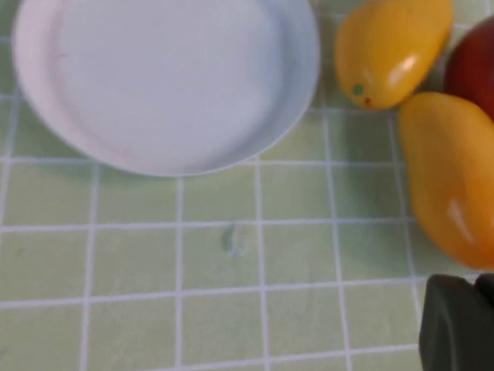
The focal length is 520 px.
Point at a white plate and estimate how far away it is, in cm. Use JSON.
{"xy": [160, 83], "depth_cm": 32.8}
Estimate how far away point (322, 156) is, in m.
0.335
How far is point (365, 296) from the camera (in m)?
0.310
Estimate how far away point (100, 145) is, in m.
0.300
